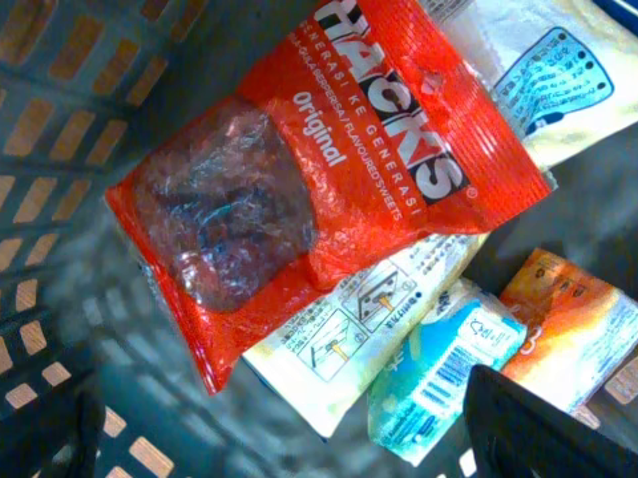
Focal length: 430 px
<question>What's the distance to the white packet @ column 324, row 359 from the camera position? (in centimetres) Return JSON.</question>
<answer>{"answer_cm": 20.1}</answer>
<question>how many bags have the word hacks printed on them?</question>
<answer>just one</answer>
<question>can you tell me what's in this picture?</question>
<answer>a dark plastic basket with slotted sides holds a red bag of hacks original sweets along with some whitish, teal and orange packets.</answer>
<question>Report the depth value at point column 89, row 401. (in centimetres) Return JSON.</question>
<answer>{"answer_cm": 8.5}</answer>
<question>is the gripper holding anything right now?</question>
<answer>no, it doesn't look like it's gripping anything.</answer>
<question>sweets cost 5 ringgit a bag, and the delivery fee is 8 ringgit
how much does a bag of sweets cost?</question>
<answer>5 ringgit</answer>
